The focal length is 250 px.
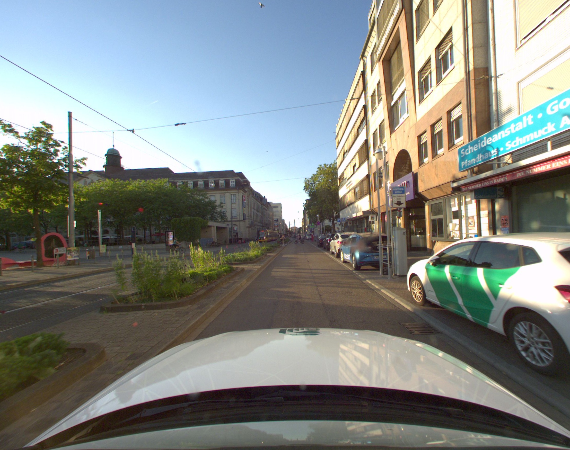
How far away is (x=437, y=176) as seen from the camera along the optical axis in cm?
1179

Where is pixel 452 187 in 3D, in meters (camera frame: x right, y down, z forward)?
(6.34, -1.40, 9.20)

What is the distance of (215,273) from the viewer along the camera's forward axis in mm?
8241

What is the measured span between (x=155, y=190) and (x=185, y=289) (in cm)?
4446

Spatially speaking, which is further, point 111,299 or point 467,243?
point 111,299

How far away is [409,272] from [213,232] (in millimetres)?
47740

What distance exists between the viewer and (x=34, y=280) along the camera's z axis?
10.5 m

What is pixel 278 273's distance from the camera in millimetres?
10048

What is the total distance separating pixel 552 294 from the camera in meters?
2.37

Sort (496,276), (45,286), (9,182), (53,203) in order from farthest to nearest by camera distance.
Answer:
(53,203) → (9,182) → (45,286) → (496,276)

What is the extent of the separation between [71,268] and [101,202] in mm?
30874

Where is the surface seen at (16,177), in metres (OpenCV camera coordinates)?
(-16.04, -2.80, 15.85)

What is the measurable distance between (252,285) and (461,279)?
5.62 metres

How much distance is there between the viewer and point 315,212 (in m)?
54.2

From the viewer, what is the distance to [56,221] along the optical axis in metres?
42.2

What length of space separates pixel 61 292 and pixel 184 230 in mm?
34235

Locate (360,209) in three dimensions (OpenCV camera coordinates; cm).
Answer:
(825, -159, 2655)

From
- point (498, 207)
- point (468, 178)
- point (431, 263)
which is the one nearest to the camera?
point (431, 263)

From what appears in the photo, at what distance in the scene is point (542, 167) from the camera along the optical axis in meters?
5.85

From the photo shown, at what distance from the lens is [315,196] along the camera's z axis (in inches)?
2374

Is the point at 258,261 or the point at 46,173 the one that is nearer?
the point at 258,261

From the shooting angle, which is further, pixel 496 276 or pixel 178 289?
pixel 178 289

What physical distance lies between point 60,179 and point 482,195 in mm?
24935
